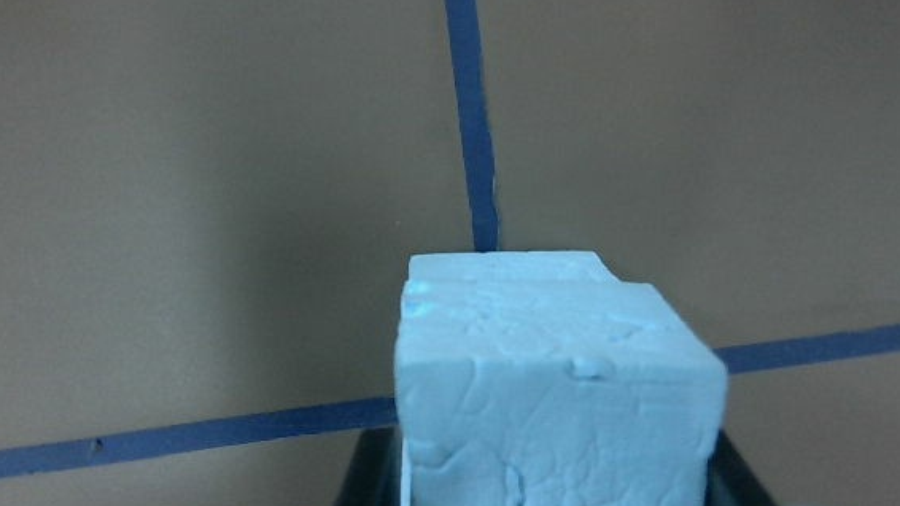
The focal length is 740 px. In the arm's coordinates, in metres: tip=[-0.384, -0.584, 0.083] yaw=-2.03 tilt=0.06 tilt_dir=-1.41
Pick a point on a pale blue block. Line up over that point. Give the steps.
Pale blue block: at (557, 452)
Going straight down, the gripper lands at: (538, 463)
Offset right in the image: about 0.001 m
Offset up in the image: about 0.009 m
Image right, in the arm's axes = (cos(yaw), sin(yaw)) = (cos(-2.03), sin(-2.03)) = (-0.443, -0.896)
Image up, in the arm's axes = (-sin(yaw), cos(yaw)) = (0.896, -0.443)
Move = offset right * image right + offset up * image up = 0.001 * (-0.443, -0.896) + 0.009 * (0.896, -0.443) = (0.008, -0.005) m
Goal = tip + move = (-0.384, -0.584) + (0.008, -0.005) = (-0.376, -0.589) m
Length of the move = sqrt(0.008^2 + (-0.005)^2) = 0.009 m
Lined up already (within 0.02 m)? 0.009 < 0.02, so yes
